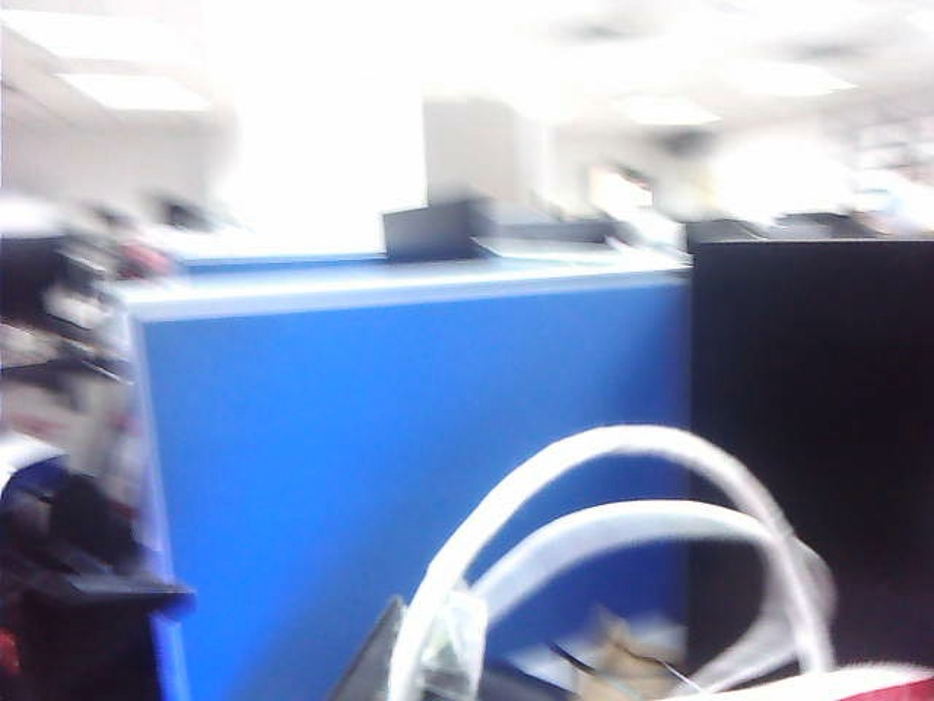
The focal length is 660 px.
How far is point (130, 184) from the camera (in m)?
5.46
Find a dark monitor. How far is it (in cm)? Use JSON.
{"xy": [435, 232], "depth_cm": 110.2}
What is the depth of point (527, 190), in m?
3.25
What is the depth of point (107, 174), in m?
5.41
